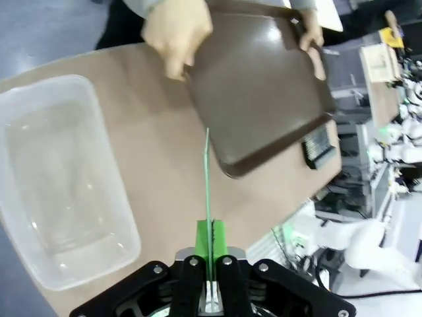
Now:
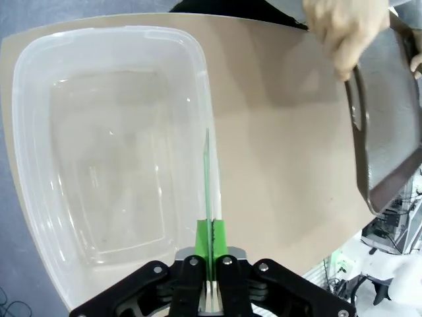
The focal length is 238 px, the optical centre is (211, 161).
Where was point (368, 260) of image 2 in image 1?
[320, 233]
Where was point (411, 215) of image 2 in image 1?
[373, 184]
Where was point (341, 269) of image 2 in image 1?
[298, 246]
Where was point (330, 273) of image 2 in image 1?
[288, 251]
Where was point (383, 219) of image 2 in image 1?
[347, 193]
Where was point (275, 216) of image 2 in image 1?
[197, 200]
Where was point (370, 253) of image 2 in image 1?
[321, 225]
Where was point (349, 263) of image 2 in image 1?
[303, 238]
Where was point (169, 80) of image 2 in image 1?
[84, 108]
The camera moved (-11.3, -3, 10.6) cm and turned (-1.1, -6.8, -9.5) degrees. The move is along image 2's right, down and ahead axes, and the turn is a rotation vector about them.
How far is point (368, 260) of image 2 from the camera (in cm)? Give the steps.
In image 1: (320, 233)
Lens distortion: too large to triangulate
Estimated depth ≈ 74.0 cm
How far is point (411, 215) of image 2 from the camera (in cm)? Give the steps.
In image 1: (373, 184)
Lens distortion: too large to triangulate
Estimated depth ≈ 136.1 cm
